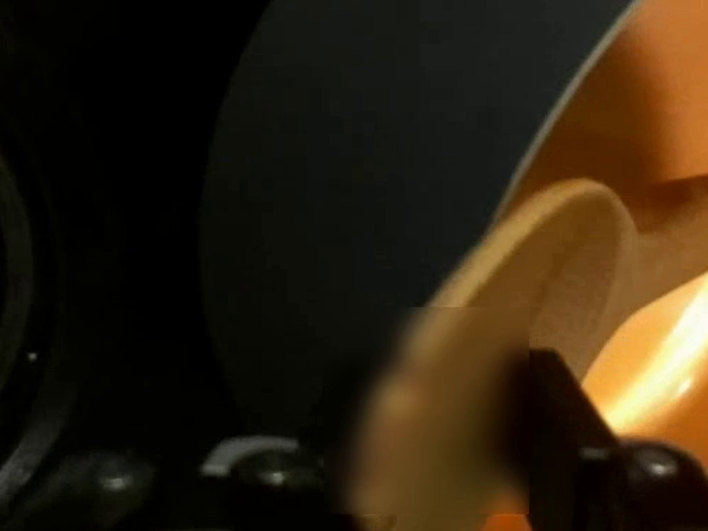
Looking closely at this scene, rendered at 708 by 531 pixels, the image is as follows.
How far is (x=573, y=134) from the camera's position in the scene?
337 mm

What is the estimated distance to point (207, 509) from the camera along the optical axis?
0.383ft

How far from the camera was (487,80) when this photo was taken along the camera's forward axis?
17.1 centimetres

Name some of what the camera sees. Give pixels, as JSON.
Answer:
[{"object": "wooden spoon", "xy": [553, 283]}]

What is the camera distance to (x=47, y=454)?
0.28m

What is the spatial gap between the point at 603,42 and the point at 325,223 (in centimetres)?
6.3

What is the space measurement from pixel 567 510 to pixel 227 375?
13.1 centimetres

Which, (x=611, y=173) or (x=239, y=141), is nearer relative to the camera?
(x=239, y=141)

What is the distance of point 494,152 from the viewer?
163 millimetres

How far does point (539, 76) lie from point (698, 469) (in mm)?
62

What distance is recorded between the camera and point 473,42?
0.584 feet

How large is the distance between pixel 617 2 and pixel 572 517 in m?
0.08

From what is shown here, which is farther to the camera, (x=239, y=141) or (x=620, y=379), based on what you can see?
(x=620, y=379)

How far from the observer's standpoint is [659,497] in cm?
13.5

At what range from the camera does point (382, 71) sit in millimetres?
196

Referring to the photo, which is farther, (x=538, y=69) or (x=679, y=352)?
(x=679, y=352)

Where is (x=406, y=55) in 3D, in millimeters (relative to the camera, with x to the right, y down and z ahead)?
(9, -38, 191)

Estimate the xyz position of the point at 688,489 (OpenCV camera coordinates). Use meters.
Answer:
(0.042, 0.029, 0.136)
